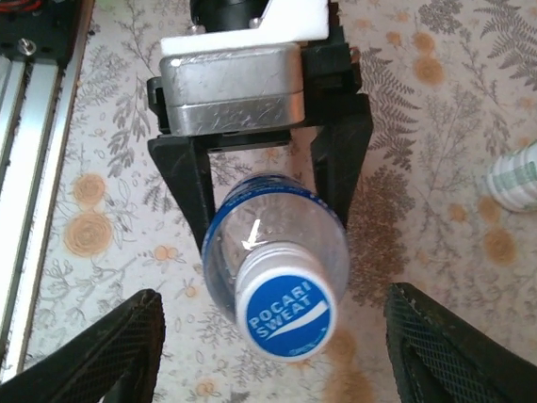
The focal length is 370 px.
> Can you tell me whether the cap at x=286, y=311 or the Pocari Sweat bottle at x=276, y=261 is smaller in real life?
the cap
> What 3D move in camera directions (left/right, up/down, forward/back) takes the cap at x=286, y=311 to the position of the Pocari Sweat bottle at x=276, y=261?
left 3 millimetres, then up 14 millimetres, then forward 2 millimetres
